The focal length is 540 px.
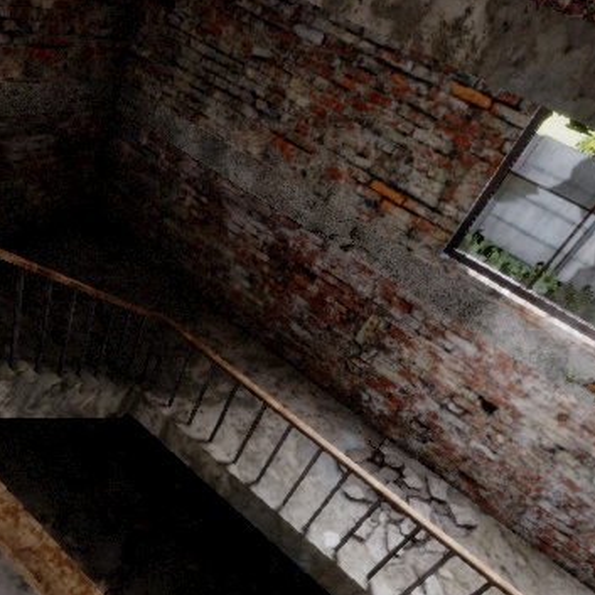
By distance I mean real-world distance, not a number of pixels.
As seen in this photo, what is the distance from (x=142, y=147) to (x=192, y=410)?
3.00 m

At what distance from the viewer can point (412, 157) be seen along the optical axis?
4.50 m

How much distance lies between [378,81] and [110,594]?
5075mm

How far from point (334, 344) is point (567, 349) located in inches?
74.1

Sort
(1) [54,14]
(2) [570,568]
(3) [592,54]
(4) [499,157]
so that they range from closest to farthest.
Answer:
(3) [592,54], (4) [499,157], (1) [54,14], (2) [570,568]

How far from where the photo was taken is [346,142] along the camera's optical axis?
15.4 feet

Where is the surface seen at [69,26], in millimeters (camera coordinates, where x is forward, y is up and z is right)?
(4729, 2442, -2068)

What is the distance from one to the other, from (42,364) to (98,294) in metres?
0.63

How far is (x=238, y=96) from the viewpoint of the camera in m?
5.03

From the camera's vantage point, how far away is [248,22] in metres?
4.77

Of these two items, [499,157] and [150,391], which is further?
[150,391]

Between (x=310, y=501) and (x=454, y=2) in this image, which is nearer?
(x=454, y=2)

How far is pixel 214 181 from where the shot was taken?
17.8 ft

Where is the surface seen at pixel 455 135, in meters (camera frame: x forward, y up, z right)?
(4.32, 1.17, 1.11)

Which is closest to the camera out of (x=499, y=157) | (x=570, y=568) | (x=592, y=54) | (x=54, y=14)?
(x=592, y=54)

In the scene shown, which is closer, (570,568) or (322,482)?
(322,482)

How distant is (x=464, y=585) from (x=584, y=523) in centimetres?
116

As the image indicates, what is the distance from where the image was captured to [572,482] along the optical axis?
472cm

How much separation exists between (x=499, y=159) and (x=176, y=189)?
3077 millimetres

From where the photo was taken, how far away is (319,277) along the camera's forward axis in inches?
205

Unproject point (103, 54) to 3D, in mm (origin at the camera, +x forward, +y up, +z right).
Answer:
(5239, 2398, -1942)

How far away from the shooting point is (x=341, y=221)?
4939 mm

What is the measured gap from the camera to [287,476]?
4501mm
